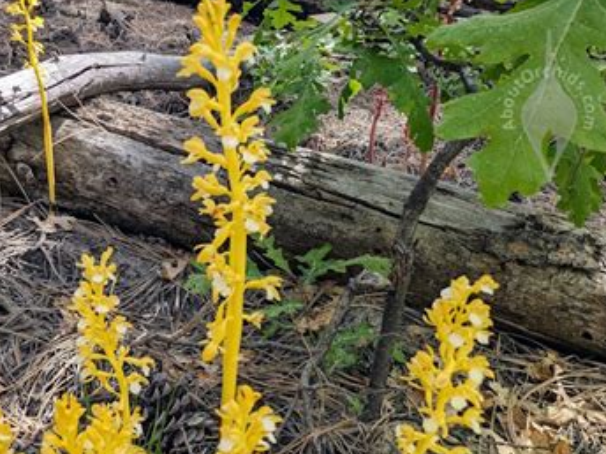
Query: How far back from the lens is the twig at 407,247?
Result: 524mm
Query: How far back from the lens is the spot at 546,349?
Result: 663mm
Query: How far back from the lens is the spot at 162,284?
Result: 723mm
